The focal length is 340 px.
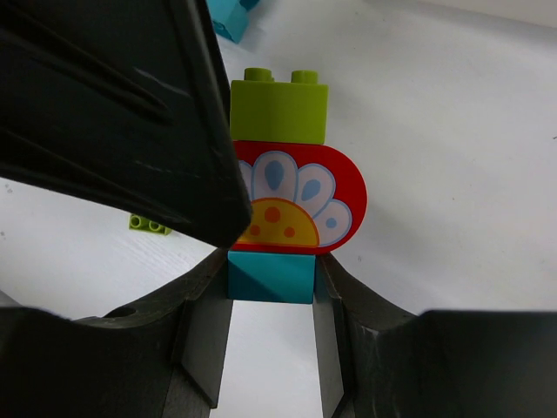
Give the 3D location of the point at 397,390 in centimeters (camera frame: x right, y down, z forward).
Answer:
(1.4, 2.3, 4.3)

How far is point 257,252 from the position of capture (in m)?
0.124

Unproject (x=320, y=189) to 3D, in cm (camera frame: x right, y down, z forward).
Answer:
(1.2, -0.6, 12.0)

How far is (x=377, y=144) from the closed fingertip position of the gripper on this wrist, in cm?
14.0

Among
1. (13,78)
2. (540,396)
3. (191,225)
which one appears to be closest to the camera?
(540,396)

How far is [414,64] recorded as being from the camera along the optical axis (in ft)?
0.803

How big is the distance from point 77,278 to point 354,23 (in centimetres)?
30.3

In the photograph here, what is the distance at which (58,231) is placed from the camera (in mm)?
290

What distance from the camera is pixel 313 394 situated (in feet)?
0.865

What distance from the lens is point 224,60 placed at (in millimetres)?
264

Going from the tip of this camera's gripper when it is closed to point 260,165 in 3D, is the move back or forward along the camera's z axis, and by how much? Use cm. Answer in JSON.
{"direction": "back", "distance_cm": 3.1}

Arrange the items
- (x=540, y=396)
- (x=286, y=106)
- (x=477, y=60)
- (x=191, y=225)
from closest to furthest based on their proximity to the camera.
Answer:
(x=540, y=396) < (x=191, y=225) < (x=286, y=106) < (x=477, y=60)

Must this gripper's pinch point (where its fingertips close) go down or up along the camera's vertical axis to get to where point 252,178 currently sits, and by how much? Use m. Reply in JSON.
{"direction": "up", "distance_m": 0.029}

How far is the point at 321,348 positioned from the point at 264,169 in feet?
0.198

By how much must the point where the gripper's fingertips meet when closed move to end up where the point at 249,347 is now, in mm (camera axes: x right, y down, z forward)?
(-23, 93, 120)

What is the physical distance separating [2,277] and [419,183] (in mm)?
361

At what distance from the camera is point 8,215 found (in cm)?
29.6

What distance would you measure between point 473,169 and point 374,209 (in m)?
0.075

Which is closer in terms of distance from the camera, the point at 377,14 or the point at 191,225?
the point at 191,225

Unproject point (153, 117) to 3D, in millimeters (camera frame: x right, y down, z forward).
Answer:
(-27, -18, 70)

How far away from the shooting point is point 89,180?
71 millimetres

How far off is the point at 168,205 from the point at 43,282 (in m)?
0.290

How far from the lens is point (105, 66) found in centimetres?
6.3

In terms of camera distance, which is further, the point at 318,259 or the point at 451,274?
the point at 451,274

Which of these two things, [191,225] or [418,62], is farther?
[418,62]

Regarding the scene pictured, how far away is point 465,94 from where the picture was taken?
9.48 inches

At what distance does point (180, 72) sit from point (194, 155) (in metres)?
0.017
